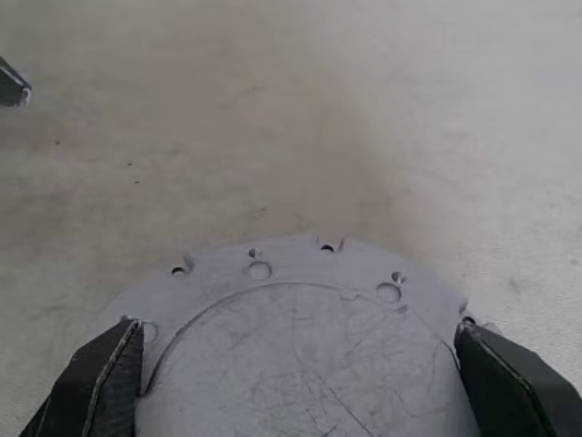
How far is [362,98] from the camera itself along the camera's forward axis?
161 millimetres

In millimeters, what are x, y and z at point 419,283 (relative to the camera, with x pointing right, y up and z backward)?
(24, -12, -114)

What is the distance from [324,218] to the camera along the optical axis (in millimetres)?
130

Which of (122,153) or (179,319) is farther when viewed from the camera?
(122,153)

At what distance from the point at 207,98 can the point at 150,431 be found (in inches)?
3.69

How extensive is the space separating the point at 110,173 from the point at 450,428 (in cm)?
9.1

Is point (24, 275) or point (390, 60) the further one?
point (390, 60)

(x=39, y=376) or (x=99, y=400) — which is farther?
(x=39, y=376)

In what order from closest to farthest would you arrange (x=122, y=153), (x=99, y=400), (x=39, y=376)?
1. (x=99, y=400)
2. (x=39, y=376)
3. (x=122, y=153)

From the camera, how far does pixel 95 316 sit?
0.366 feet

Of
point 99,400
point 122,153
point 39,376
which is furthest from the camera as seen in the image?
point 122,153

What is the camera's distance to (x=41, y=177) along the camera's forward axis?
13.4cm

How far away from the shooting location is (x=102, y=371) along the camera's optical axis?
81mm

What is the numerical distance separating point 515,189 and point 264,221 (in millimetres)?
59

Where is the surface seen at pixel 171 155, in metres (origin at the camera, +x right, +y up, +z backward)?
(-0.029, 0.015, -0.143)

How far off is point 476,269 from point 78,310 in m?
0.080

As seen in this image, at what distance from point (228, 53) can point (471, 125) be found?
6.8 cm

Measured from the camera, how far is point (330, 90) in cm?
16.2

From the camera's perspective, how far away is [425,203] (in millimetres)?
136

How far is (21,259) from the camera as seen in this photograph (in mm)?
119

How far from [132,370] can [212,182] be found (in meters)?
0.056

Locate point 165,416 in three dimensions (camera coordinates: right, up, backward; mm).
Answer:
(-20, -31, -91)

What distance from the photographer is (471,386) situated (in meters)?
0.097
